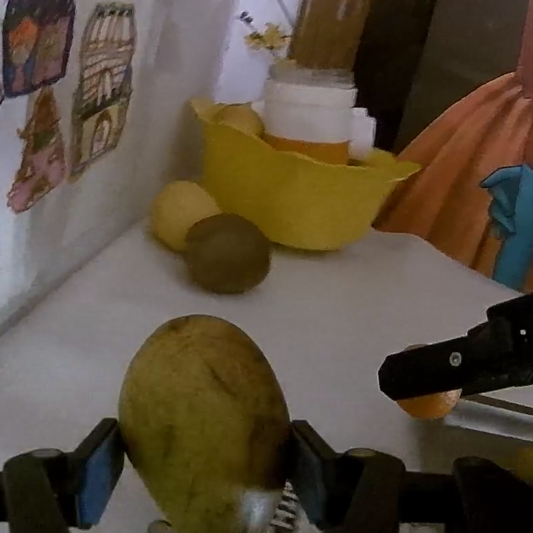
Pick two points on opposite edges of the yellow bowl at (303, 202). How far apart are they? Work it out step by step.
Physical size: about 16.0 cm
Edge pixels: (203, 173), (380, 207)
Size in pixels = sqrt((380 - 203)^2 + (207 - 173)^2) = 180 px
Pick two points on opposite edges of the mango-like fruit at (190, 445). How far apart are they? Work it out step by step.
Physical size: about 4.5 cm
Edge pixels: (140, 476), (282, 392)
Size in pixels = sqrt((282 - 140)^2 + (476 - 392)^2) = 165 px
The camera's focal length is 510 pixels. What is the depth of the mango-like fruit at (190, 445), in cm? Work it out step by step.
Distance = focal length * physical size / size in pixels = 510 * 4.5 / 165 = 13.9 cm
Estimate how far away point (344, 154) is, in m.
0.42
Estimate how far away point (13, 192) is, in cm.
21.3
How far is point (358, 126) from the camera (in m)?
0.46
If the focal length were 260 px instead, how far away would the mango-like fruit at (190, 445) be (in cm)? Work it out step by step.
Distance = focal length * physical size / size in pixels = 260 * 4.5 / 165 = 7.1 cm
